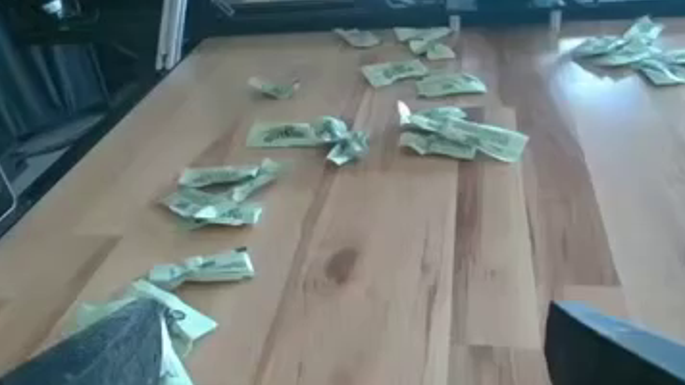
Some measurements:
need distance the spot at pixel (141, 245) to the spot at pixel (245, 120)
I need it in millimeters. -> 192
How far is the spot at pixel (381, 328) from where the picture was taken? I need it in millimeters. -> 326
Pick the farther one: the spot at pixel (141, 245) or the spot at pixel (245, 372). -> spot at pixel (141, 245)
